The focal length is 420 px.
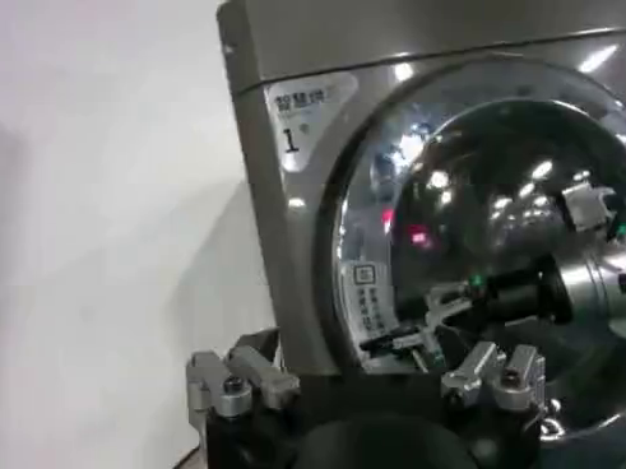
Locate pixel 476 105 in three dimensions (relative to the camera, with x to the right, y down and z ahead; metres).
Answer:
(0.215, -0.170, 0.540)

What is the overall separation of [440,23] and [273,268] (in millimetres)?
413

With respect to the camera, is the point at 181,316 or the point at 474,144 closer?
the point at 474,144

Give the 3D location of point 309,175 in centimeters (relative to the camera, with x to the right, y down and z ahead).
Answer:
(-0.4, -7.4, 53.4)

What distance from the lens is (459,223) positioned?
55.7 cm

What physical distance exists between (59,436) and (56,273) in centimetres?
40.7

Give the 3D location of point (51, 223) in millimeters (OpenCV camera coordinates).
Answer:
(-695, -28, 1169)

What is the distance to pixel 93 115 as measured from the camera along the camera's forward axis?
48.86 inches

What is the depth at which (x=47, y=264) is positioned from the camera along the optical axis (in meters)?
1.147

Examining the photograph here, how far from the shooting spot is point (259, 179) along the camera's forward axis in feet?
1.786

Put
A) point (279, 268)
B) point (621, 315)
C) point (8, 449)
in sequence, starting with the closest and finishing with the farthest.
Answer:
point (621, 315)
point (279, 268)
point (8, 449)

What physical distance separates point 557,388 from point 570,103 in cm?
40.1

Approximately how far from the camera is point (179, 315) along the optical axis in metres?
1.158

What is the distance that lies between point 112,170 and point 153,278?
0.329 m

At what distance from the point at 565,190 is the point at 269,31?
45.8 cm

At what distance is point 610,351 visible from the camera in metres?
0.574

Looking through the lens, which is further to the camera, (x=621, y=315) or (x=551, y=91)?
(x=551, y=91)

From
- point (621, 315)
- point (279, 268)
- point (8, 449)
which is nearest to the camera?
point (621, 315)

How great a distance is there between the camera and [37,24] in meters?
1.272

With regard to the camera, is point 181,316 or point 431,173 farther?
point 181,316

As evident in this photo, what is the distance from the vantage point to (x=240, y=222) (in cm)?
122.9

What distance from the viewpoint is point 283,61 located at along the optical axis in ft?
1.796

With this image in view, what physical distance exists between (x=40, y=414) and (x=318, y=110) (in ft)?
3.465
